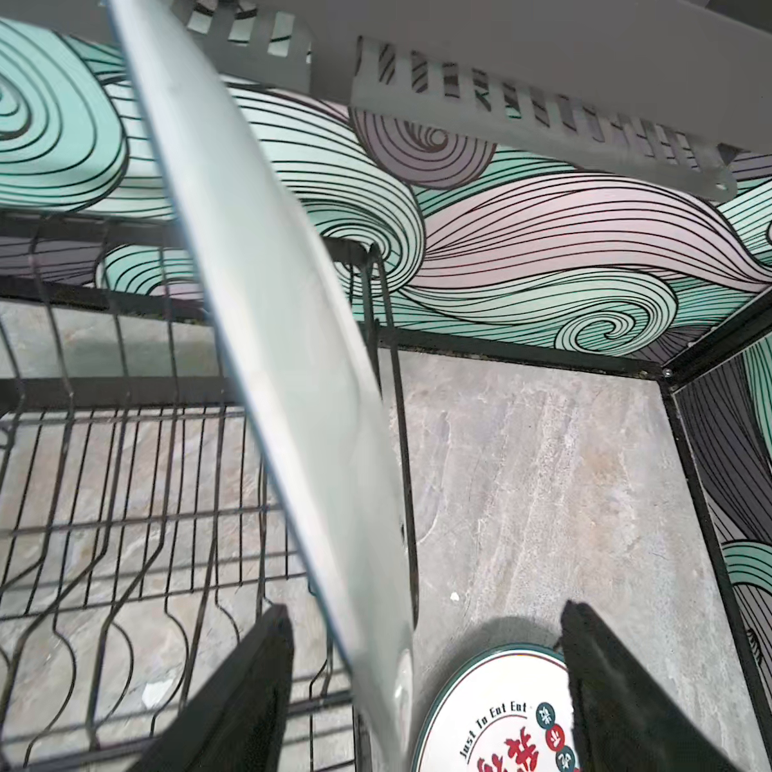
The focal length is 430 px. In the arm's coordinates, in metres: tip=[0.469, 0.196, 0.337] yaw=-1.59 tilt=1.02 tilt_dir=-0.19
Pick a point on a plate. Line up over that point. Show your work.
Plate: pixel (496, 725)
Going straight down, the gripper lands at: (322, 647)
Error right in the image ≈ 0.157 m
Error up in the image ≈ -0.054 m
Image right, in the arm's axes = (cos(yaw), sin(yaw)) = (cos(-1.59), sin(-1.59)) = (-0.019, -1.000)
Image up, in the arm's axes = (-sin(yaw), cos(yaw)) = (1.000, -0.019)
Move = error right · image right + error up · image up = 0.157 · (-0.019, -1.000) + (-0.054) · (1.000, -0.019) = (-0.057, -0.156) m
Target = tip + move = (0.469, 0.196) + (-0.057, -0.156) = (0.412, 0.040) m
Distance to move = √((-0.057)² + (-0.156)²) = 0.166 m
Lined up already (within 0.02 m)? 0.166 ≥ 0.02, so no
